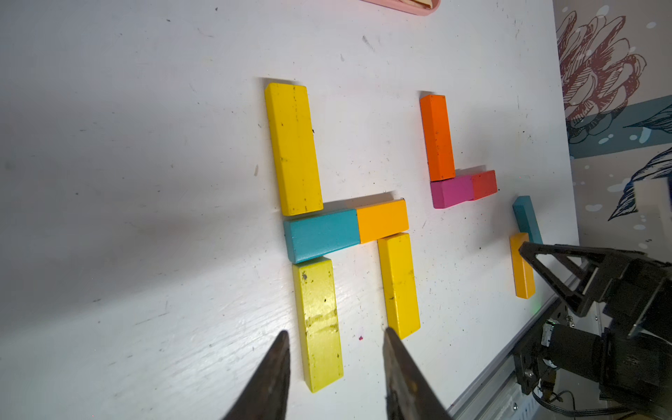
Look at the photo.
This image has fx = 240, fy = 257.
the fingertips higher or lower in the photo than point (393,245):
lower
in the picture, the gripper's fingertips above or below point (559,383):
above
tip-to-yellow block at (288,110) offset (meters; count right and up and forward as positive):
(-0.034, 0.069, 0.122)
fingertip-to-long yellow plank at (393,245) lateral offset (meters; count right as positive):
0.055
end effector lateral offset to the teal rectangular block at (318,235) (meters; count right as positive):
-0.012
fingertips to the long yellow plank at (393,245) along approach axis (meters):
0.118
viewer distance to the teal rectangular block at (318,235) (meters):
0.181
